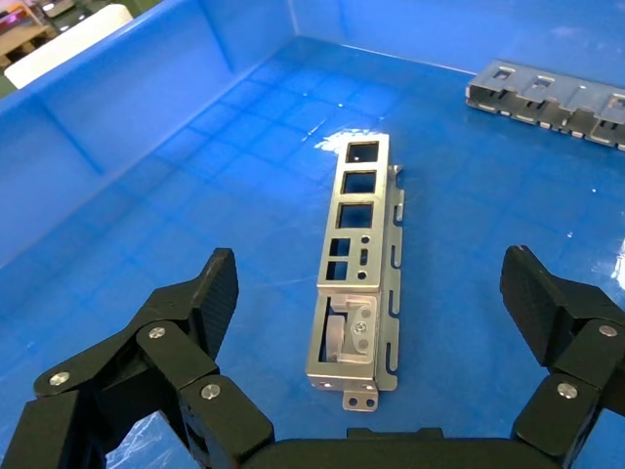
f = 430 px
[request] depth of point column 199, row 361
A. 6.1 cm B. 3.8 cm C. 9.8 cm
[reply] C
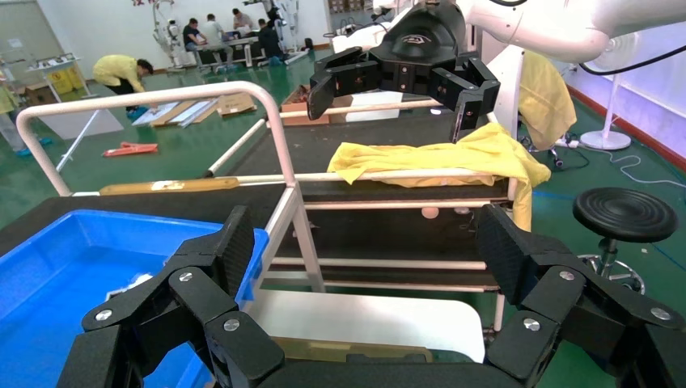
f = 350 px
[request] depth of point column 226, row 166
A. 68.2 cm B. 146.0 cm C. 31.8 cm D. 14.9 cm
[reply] B
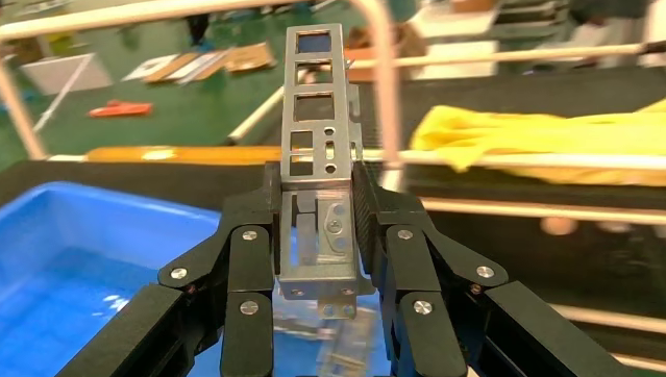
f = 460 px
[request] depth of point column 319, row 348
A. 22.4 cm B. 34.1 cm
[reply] B
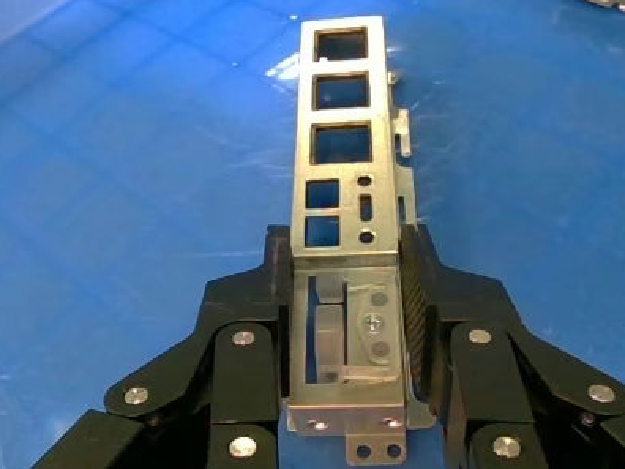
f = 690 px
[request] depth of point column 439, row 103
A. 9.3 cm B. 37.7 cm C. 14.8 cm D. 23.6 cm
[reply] D
